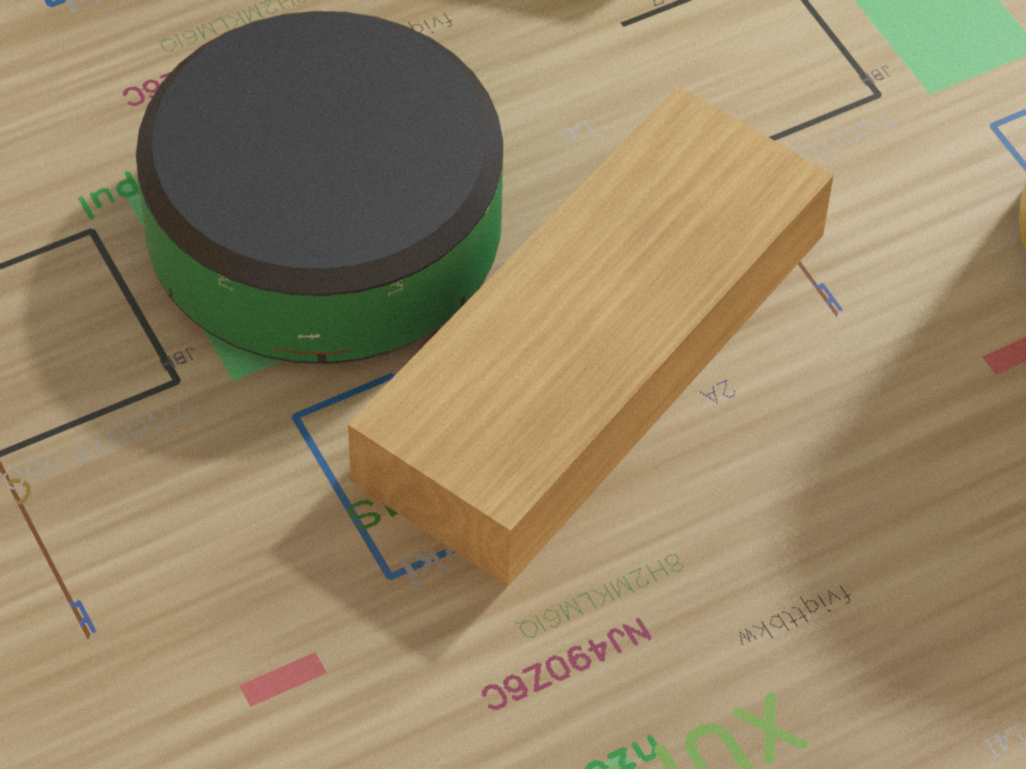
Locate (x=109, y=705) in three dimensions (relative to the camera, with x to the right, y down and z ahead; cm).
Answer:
(-8.6, 6.9, 63.7)

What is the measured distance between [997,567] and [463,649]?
12.1 centimetres

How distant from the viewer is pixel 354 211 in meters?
0.672

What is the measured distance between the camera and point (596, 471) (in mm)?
665

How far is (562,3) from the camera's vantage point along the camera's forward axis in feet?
2.483

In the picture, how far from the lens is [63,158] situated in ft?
2.376

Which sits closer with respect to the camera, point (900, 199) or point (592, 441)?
point (592, 441)

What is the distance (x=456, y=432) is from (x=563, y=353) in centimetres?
3.2

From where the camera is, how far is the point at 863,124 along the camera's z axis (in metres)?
0.736

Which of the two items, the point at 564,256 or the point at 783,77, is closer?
the point at 564,256

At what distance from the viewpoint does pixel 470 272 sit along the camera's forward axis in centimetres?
68.7

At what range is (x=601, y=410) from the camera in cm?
65.6

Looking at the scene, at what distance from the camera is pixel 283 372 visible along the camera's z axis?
2.259 feet

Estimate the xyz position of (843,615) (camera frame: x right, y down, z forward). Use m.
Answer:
(0.073, 0.051, 0.654)

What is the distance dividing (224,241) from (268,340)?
0.090 ft

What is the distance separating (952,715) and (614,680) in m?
0.073

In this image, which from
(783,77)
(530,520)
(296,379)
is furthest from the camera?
(783,77)
